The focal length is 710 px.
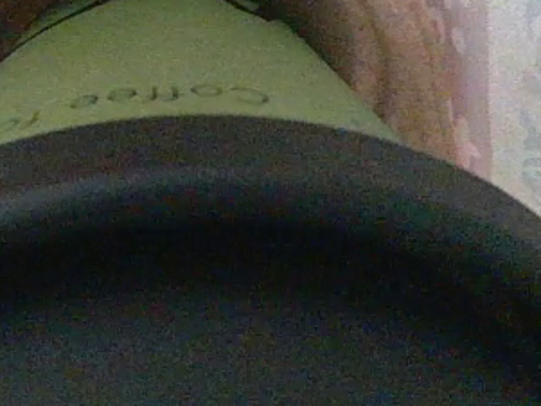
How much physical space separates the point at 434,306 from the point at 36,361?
0.035 metres

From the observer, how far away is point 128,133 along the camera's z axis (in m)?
0.061

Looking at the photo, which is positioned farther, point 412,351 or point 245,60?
point 245,60

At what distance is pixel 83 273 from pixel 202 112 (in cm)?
2.1

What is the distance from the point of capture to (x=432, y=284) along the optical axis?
0.068 m

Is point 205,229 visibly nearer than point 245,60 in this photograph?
Yes

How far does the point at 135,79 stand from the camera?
3.02 inches

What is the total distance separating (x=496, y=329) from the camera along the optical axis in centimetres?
7.1

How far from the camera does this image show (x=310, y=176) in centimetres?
5.9

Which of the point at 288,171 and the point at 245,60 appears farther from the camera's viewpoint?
the point at 245,60

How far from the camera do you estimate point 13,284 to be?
2.29 inches

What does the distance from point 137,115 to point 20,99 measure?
2.1cm

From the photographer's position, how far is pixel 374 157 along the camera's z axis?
64 millimetres

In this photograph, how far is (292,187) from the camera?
0.191 feet

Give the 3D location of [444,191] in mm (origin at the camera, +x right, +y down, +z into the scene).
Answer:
(15, -1, 64)

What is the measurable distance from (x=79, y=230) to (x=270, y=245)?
1.6 cm

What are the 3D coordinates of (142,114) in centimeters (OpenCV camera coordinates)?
(-1.3, -0.9, 6.8)

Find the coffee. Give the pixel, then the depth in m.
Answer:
[141,135], 0.060 m
